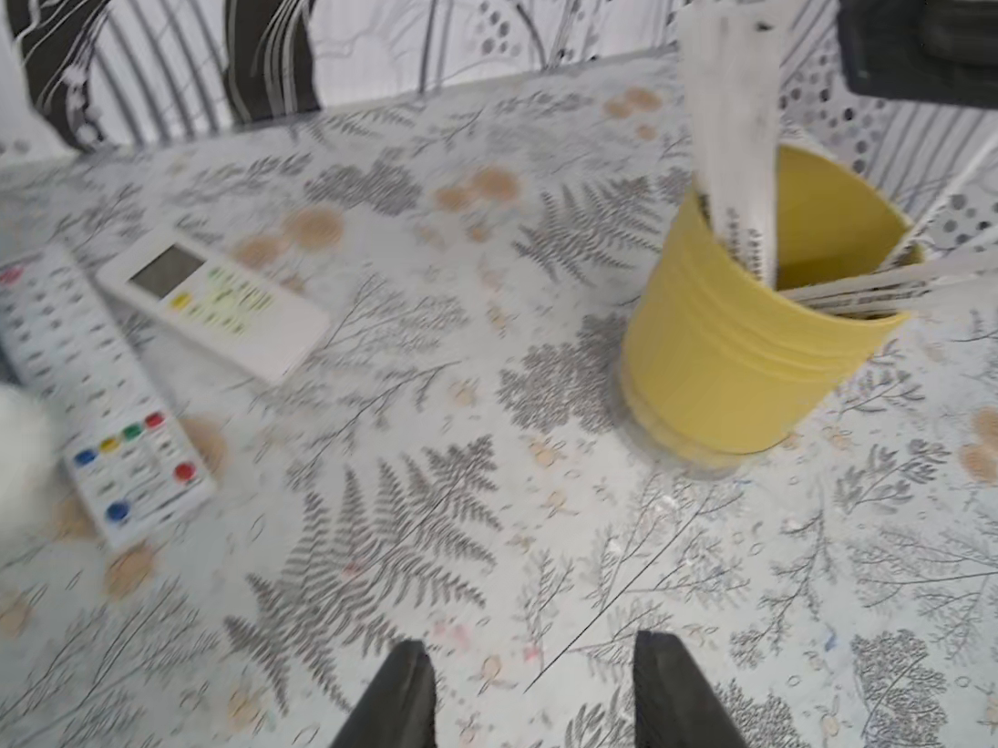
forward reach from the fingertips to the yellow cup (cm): 19
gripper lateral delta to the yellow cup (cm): 10 to the right
